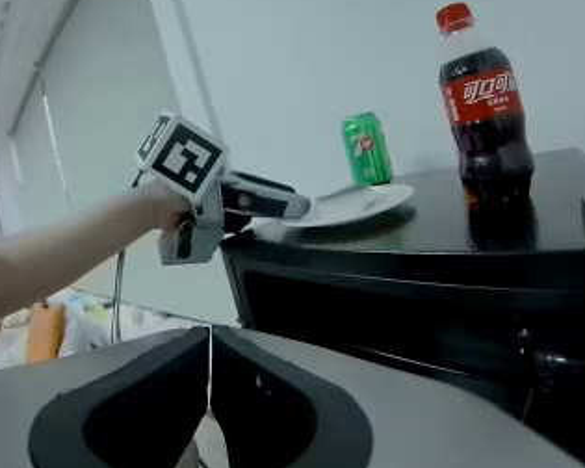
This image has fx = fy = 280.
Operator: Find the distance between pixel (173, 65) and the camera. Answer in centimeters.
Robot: 68.6 cm.
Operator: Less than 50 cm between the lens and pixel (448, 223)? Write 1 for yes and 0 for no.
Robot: 1
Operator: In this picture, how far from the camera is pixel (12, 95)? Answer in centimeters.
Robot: 167.4 cm.
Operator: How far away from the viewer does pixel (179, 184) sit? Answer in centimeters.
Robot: 24.4 cm.
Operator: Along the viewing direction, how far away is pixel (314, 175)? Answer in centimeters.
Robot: 63.8 cm.
